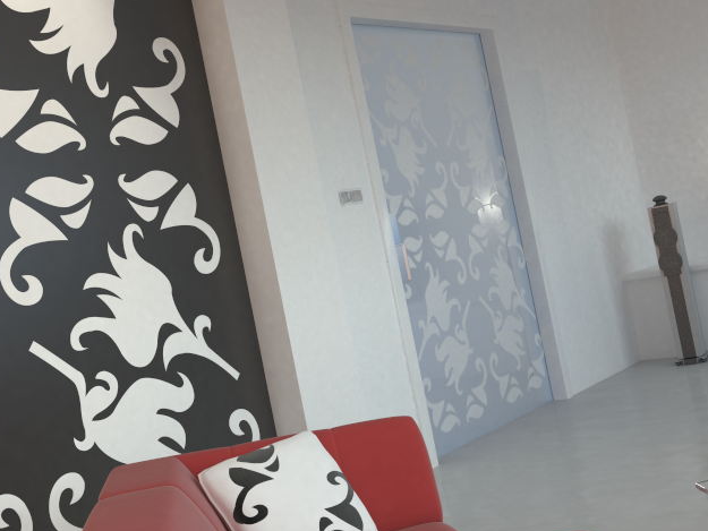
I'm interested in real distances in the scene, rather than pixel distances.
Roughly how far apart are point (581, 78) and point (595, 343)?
6.51ft

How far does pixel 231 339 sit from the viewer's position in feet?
14.8

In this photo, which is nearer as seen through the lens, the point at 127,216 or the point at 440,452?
the point at 127,216

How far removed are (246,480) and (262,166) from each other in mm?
1995

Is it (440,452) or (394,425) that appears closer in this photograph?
(394,425)

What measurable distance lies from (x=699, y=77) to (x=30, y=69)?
17.1 ft

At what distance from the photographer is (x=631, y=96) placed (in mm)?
7781

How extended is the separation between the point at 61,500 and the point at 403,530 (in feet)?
4.90

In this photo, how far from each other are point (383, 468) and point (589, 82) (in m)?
5.10

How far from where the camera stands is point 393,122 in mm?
5738

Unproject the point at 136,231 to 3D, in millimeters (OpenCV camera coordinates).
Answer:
(-893, -143, 4216)

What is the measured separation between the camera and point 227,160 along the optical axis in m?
4.60

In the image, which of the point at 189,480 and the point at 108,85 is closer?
the point at 189,480

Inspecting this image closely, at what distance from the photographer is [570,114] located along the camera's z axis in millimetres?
7133

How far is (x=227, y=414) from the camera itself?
14.6 feet

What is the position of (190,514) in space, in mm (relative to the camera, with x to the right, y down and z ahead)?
(-382, 587, 2438)

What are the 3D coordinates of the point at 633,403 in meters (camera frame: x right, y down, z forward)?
(1.67, 0.82, 5.93)

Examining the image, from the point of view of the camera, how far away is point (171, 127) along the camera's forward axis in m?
4.42

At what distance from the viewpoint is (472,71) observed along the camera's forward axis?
6.43 metres

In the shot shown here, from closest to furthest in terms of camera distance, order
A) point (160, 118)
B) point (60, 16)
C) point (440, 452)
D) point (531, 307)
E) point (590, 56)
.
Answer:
point (60, 16) → point (160, 118) → point (440, 452) → point (531, 307) → point (590, 56)

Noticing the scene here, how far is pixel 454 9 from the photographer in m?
6.21

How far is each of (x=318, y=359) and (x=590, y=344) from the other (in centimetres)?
289

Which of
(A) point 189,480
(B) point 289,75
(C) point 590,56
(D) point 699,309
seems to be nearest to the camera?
(A) point 189,480
